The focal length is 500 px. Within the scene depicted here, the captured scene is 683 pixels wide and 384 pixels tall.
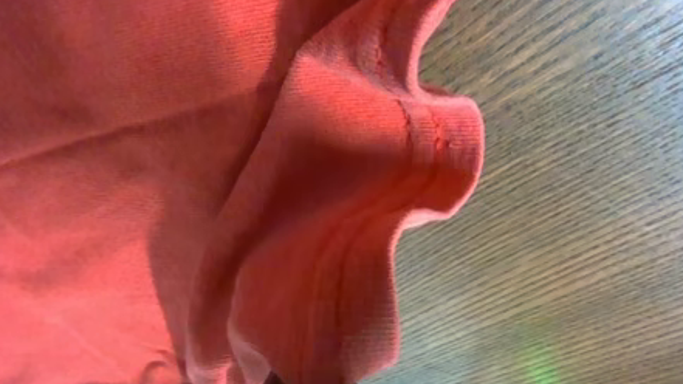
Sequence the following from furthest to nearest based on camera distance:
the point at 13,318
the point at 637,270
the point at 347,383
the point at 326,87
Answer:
the point at 13,318
the point at 637,270
the point at 326,87
the point at 347,383

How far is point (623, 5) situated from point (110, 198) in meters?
0.130

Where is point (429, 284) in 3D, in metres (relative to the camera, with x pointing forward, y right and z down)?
(0.144, 0.025, 0.026)

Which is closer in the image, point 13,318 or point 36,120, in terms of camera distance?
point 36,120

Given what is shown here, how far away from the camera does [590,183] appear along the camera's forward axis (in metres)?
0.118

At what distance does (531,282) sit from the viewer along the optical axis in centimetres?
13.9

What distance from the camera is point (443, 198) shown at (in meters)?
0.111

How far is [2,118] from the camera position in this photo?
12.7 cm

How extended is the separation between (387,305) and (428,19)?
5.4 cm

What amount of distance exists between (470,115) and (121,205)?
0.320 ft

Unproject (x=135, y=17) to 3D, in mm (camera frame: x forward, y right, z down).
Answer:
(107, -45, -38)

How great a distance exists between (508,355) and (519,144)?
0.075 meters

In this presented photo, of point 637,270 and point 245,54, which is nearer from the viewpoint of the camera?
point 245,54

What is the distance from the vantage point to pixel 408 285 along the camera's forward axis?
5.72 inches

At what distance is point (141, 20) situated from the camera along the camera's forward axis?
0.107 m

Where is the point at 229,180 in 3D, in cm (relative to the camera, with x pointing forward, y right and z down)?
(13.0, -2.9, -0.3)

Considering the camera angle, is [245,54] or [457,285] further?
[457,285]

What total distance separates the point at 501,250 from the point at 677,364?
0.068 m

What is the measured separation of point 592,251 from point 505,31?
2.47 inches

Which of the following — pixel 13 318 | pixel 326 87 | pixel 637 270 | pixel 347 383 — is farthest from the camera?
pixel 13 318

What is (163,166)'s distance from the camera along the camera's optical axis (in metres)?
0.130

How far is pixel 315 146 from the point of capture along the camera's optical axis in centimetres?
11.3

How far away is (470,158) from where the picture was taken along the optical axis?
11.1 centimetres
